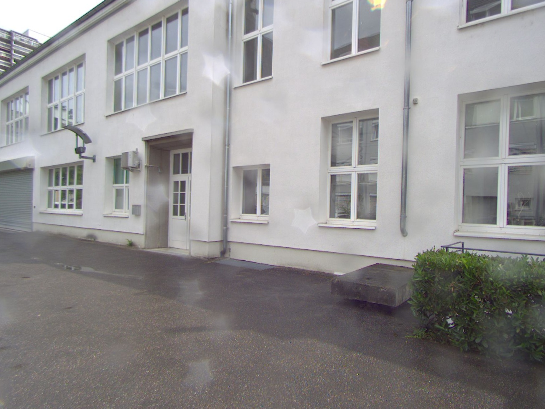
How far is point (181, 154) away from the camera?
1278cm

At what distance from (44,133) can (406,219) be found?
1709 centimetres

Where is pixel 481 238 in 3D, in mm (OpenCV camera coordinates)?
(3620, 563, 6224)

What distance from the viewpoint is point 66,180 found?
52.0 ft

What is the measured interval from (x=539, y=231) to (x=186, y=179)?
912 centimetres

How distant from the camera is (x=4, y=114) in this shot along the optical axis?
69.6 feet

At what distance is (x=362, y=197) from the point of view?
33.7 ft

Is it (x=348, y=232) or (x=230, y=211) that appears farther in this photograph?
(x=230, y=211)

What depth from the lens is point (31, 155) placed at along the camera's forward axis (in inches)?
689

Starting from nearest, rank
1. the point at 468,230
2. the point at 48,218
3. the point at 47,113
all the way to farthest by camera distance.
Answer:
the point at 468,230, the point at 48,218, the point at 47,113

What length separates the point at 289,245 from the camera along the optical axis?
8.61m

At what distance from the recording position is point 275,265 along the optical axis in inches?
344

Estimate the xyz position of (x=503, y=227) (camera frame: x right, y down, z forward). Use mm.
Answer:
(4077, 386, 6333)

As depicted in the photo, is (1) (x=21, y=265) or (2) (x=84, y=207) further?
(2) (x=84, y=207)

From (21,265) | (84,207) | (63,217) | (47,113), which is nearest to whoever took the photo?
(21,265)

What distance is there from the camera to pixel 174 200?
1214 cm

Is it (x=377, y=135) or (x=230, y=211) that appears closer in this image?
(x=377, y=135)

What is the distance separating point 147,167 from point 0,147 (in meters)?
15.7

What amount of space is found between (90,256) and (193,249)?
2.77 m

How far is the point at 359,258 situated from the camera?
24.8 ft

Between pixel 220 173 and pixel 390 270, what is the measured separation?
5.27 meters

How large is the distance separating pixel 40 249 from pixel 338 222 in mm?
8844

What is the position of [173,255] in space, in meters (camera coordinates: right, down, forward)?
(-2.69, 1.33, 9.43)
